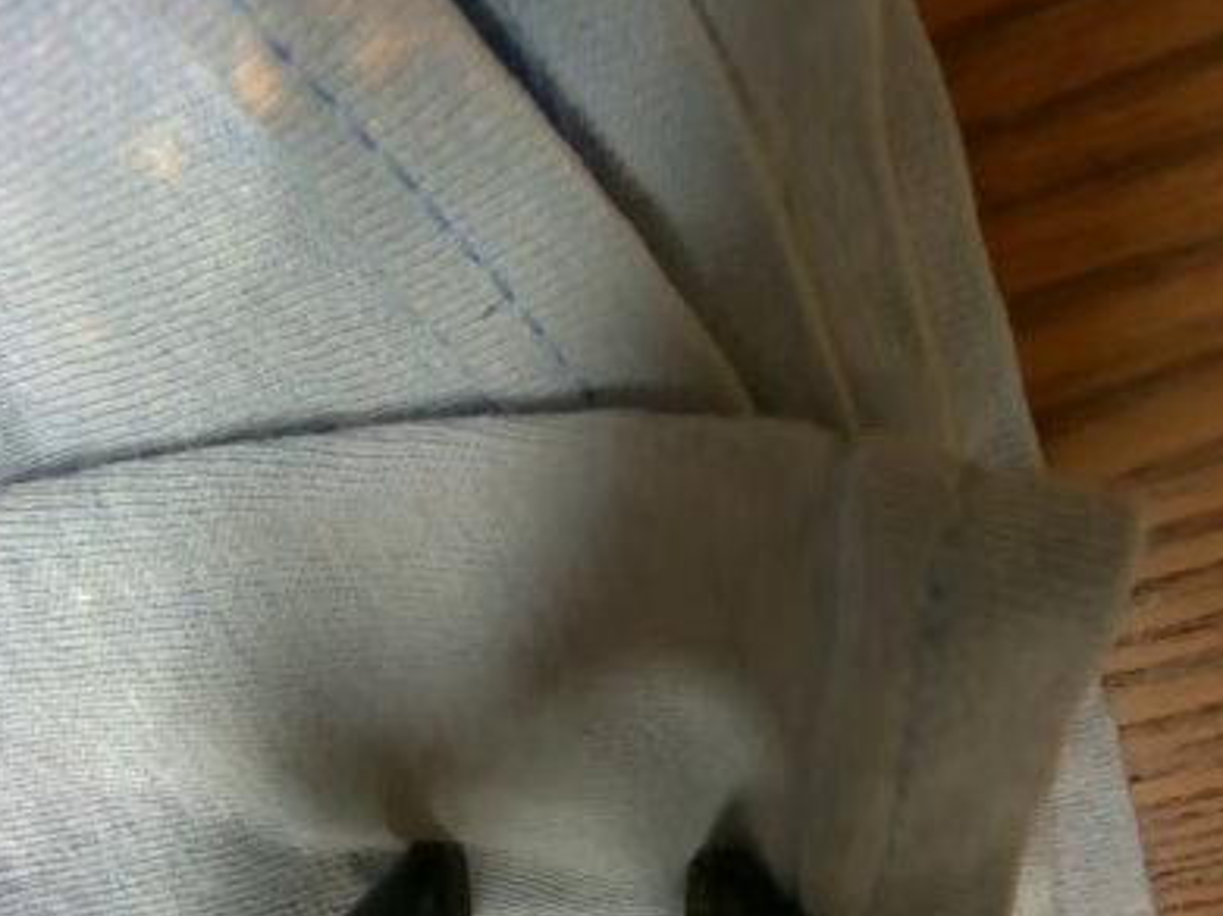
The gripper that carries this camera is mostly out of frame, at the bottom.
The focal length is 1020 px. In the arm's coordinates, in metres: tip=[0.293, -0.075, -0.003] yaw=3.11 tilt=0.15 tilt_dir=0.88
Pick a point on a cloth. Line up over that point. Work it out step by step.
Cloth: pixel (308, 447)
Going straight down, the gripper lands at: (572, 899)
Gap right in the picture ≈ -0.018 m
Gap up in the picture ≈ 0.045 m
Picture right, in the arm's axes = (cos(yaw), sin(yaw)) = (cos(3.11), sin(3.11)) = (-1.000, 0.032)
Picture up, in the arm's axes = (-sin(yaw), cos(yaw)) = (-0.032, -1.000)
Move = gap right × picture right + gap up × picture up = -0.018 × (-1.000, 0.032) + 0.045 × (-0.032, -1.000) = (0.017, -0.046) m
Target = tip + move = (0.293, -0.075) + (0.017, -0.046) = (0.310, -0.121) m
Length of the move = √(0.017² + (-0.046)²) = 0.049 m
Lined up before moving (within 0.02 m)? 0.049 ≥ 0.02, so no
